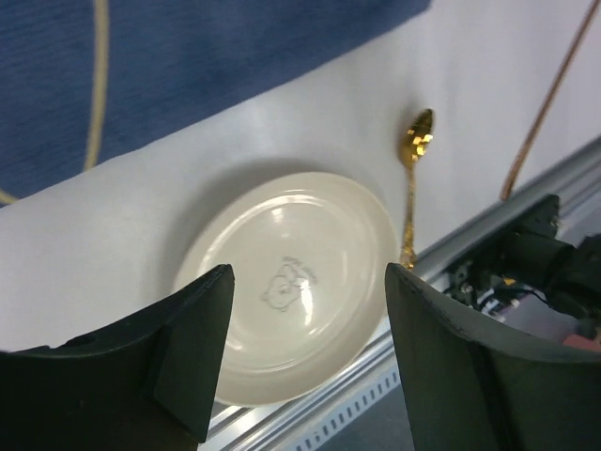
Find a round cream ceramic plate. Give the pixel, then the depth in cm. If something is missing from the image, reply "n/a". column 291, row 244, 29.2 centimeters
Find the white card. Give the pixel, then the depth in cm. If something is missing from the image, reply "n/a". n/a
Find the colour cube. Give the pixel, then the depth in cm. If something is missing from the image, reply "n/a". n/a
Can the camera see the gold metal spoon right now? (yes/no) Yes.
